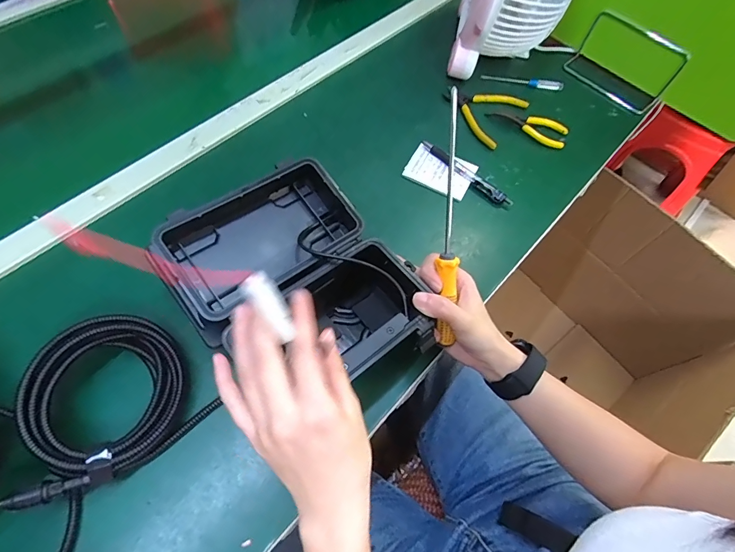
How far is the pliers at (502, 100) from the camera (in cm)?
60.1
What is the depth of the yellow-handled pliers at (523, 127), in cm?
59.6
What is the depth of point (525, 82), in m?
0.638
